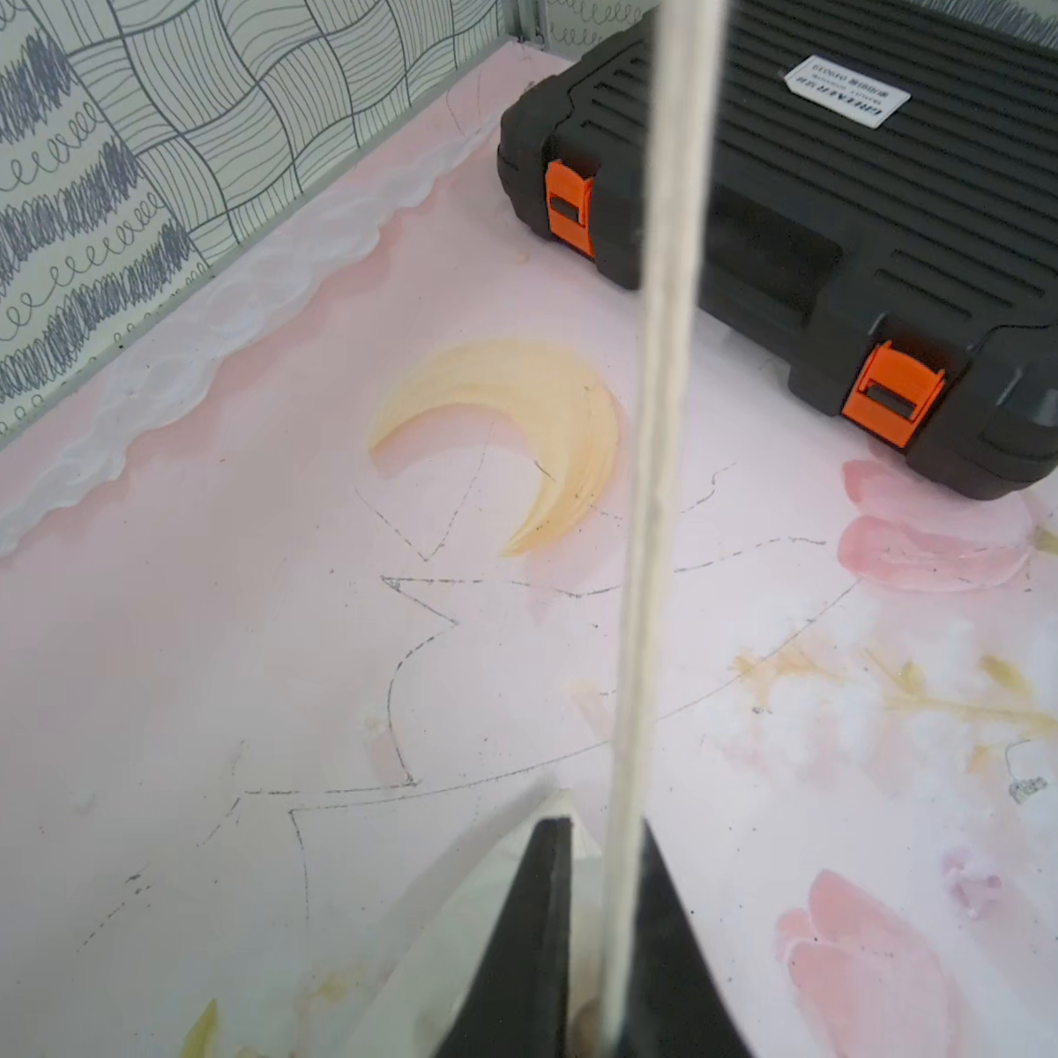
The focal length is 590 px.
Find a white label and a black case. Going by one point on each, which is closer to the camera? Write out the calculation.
White label: at (858, 97), depth: about 36.1 cm
Black case: at (981, 233), depth: about 30.1 cm
Depths: 30.1 < 36.1
Closer: black case
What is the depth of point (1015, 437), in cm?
26.8
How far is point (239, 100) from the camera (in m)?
0.432
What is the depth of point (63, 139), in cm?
36.0
